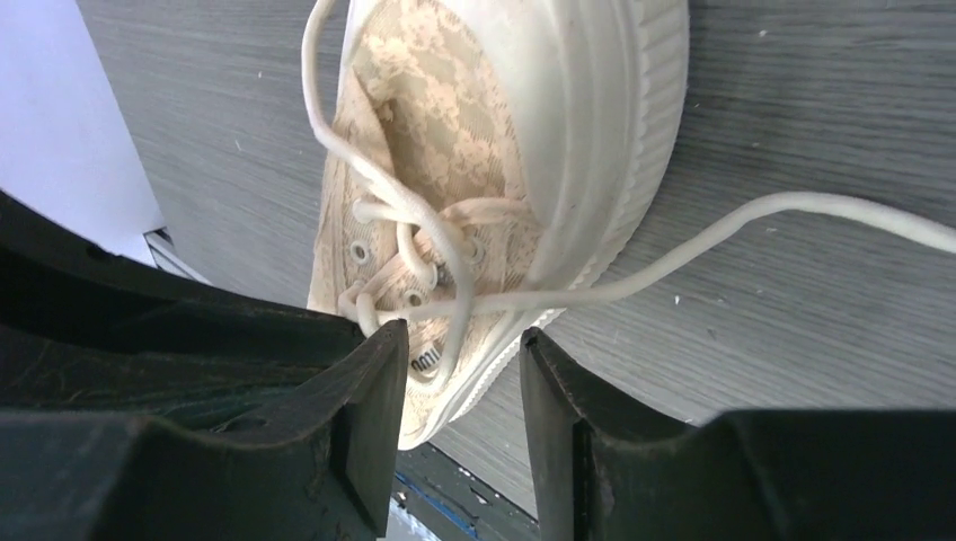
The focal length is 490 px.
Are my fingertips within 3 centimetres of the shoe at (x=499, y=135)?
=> no
